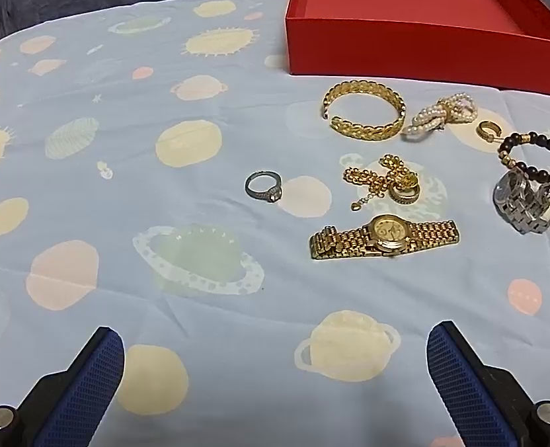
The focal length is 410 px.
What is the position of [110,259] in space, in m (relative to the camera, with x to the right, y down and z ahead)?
(-0.089, 0.019, 0.208)

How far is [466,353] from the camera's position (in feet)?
0.303

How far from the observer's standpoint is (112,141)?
0.272 m

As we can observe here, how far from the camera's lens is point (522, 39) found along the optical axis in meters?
0.241

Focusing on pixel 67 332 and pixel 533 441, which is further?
pixel 67 332

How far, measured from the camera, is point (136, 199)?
0.233 meters

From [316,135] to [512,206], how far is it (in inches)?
5.03

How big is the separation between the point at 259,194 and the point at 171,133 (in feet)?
0.289

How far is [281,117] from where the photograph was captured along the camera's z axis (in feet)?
0.888

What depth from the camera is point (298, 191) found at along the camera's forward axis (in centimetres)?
22.7

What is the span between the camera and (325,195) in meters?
0.224

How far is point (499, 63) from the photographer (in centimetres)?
26.3

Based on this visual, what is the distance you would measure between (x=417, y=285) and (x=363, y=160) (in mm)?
89

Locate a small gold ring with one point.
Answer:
(490, 131)

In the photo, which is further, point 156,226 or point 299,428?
point 156,226

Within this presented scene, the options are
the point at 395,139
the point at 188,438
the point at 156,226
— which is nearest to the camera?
the point at 188,438

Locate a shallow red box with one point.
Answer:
(429, 18)

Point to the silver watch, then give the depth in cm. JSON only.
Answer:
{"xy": [538, 203], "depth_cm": 20.3}

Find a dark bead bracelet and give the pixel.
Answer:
(548, 159)

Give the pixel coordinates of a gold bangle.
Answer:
(364, 109)

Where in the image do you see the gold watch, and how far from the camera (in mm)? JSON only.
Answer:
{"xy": [384, 237], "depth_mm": 198}

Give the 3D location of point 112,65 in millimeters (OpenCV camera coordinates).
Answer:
(-153, -148, 345)

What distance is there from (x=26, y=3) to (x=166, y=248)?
110.8 centimetres
